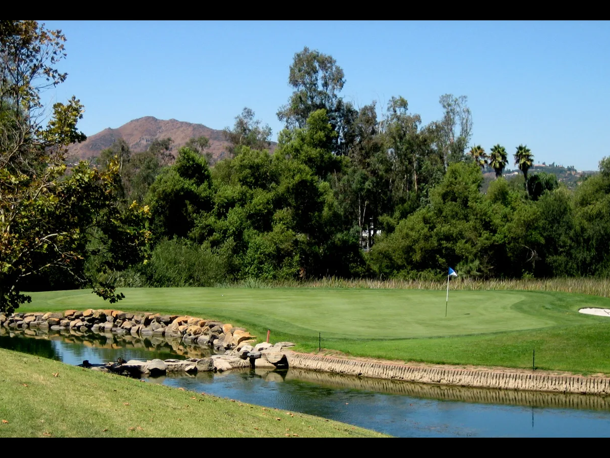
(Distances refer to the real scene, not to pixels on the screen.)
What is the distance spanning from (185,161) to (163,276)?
38.6ft

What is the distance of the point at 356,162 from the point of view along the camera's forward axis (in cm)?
5738

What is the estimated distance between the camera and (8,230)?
522 inches

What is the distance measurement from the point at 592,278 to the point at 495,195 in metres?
10.3

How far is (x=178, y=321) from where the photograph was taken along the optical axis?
22.6 m

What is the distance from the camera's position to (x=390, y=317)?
2054 cm

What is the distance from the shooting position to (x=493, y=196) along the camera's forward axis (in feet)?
165

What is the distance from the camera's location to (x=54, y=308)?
83.1 feet

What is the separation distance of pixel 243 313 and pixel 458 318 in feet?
22.1

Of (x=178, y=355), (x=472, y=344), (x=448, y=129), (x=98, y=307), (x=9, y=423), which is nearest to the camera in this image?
(x=9, y=423)

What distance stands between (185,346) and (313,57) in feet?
133

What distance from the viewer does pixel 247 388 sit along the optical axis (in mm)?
14758

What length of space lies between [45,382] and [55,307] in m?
17.0

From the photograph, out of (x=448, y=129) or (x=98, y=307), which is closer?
(x=98, y=307)

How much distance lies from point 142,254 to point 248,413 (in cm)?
666

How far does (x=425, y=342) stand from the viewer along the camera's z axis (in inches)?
647

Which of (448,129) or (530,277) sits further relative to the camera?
(448,129)

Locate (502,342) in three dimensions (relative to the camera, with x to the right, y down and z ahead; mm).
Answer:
(4553, 2620, 15844)

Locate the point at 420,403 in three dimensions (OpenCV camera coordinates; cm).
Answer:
(223, 336, 1323)

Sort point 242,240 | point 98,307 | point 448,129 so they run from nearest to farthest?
point 98,307 → point 242,240 → point 448,129

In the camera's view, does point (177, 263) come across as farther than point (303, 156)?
No

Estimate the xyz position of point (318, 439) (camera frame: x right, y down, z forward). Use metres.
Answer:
(0.13, 2.09, 6.81)

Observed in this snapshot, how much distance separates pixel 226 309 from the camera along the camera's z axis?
22936 mm
